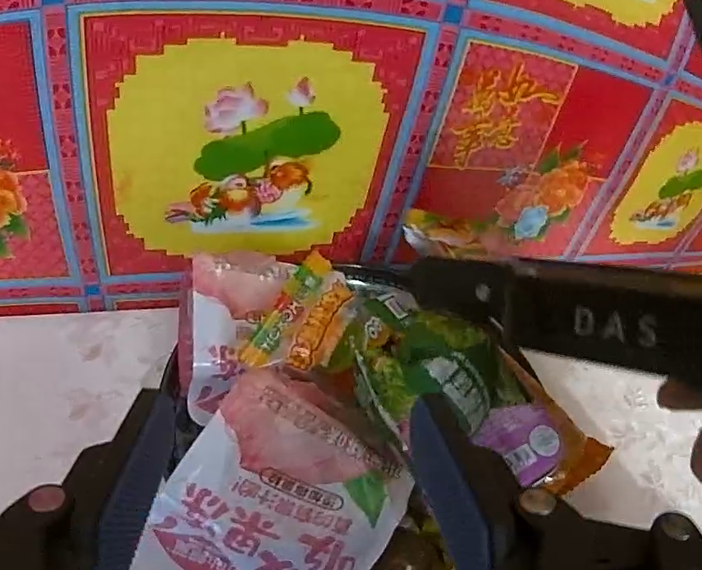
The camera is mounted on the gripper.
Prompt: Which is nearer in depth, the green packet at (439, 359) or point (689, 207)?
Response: The green packet at (439, 359).

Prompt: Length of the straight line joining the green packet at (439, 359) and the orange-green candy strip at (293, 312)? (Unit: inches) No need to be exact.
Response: 2 in.

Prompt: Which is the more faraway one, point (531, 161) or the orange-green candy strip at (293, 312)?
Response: Point (531, 161).

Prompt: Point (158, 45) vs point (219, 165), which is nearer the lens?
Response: Point (158, 45).

